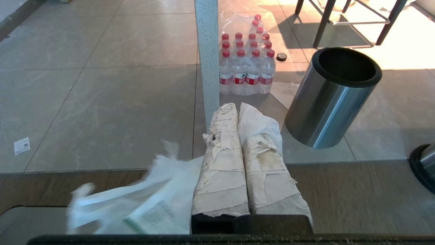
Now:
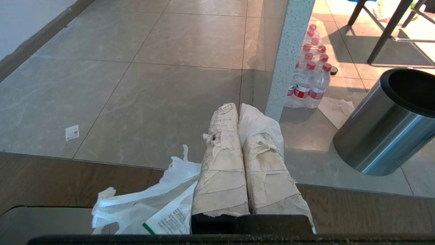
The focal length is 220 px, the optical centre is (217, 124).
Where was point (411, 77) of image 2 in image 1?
[337, 55]
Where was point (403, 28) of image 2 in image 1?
[343, 13]
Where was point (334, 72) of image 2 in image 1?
[284, 59]
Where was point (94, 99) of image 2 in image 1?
[45, 109]
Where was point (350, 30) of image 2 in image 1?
[297, 19]
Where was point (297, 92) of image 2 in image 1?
[248, 79]
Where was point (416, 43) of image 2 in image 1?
[354, 26]
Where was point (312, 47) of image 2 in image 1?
[256, 35]
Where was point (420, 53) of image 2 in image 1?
[358, 35]
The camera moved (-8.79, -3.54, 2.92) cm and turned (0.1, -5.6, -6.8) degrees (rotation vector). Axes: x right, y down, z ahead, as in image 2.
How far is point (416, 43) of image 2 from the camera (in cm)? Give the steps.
Match in image 1: (354, 26)
Lens distortion: small
With the camera's turn undone = (354, 26) rotated by (-0.1, 5.6, 6.8) degrees = (398, 39)
Disparity in x = 398 - 416 = -18 px
Pixels from centre = 398 - 217 = 181 px
Depth = (focal length * move right - pixels from centre * move ahead) / disparity = (220 * (-8.79) - 181 * 2.92) / (-18) = (-1933.8 - 528.52) / (-18) = -2462.32 / (-18) = 136.8 cm
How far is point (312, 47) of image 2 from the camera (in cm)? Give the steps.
Match in image 1: (256, 35)
Lens distortion: small
With the camera's turn undone = (256, 35) rotated by (-0.1, 5.6, 6.8) degrees = (289, 40)
Disparity in x = 289 - 312 = -23 px
Pixels from centre = 289 - 217 = 72 px
Depth = (focal length * move right - pixels from centre * move ahead) / disparity = (220 * (-8.79) - 72 * 2.92) / (-23) = (-1933.8 - 210.24) / (-23) = -2144.04 / (-23) = 93.2 cm
